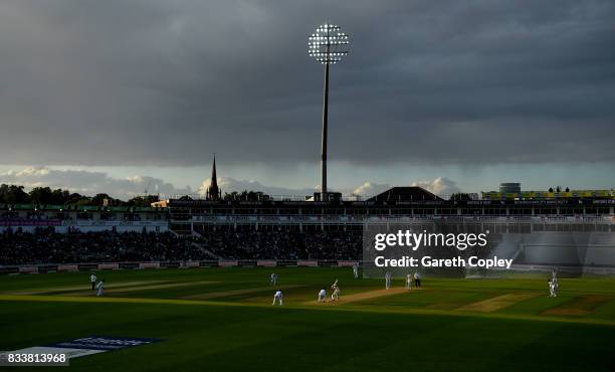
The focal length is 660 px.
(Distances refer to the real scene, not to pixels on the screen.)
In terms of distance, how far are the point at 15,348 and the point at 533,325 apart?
82.9 feet

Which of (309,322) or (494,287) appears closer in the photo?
(309,322)

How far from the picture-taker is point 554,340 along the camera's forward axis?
99.5 feet

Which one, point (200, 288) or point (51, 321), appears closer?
point (51, 321)

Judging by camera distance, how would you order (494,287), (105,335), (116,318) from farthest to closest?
(494,287) > (116,318) > (105,335)

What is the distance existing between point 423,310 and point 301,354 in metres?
17.8

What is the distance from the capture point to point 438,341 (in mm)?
29984

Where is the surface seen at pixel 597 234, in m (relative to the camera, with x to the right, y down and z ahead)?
(33.45, 5.62, 76.38)

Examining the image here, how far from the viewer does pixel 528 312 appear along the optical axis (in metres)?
41.8

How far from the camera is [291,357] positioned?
2630 cm

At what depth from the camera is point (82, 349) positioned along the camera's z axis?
90.9ft

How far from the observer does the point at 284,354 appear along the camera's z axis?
26.9 meters

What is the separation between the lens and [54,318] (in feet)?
124

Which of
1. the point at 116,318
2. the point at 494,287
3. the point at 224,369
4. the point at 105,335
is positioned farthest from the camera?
the point at 494,287

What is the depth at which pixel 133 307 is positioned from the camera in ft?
141

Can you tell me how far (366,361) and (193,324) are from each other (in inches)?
499

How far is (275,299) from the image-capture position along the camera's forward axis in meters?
45.9

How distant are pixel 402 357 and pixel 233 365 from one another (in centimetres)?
673

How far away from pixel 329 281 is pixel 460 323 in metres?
38.1

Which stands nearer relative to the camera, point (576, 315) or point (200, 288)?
point (576, 315)

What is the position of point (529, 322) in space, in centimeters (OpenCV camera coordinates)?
(1210, 744, 3616)

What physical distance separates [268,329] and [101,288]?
81.4 feet

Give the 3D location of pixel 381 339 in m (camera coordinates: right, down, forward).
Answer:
(3.41, 7.08, 30.59)
